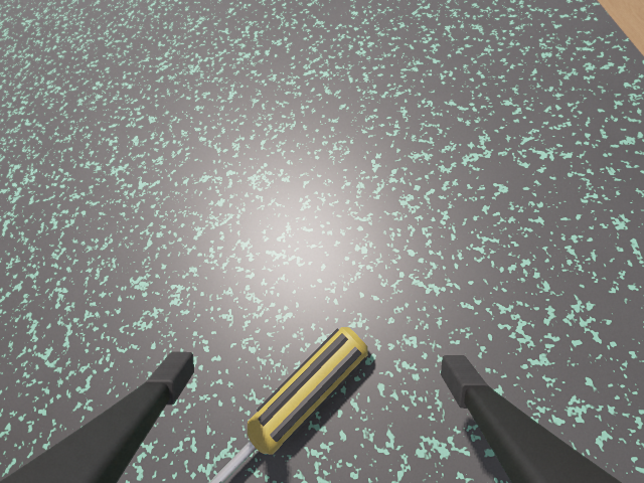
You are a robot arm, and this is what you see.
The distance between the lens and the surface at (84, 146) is 12.3 inches.
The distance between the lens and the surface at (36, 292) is 10.1 inches.
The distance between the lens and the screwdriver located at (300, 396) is 6.9 inches.
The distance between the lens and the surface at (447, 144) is 9.7 inches.
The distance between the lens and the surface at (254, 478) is 7.2 inches.
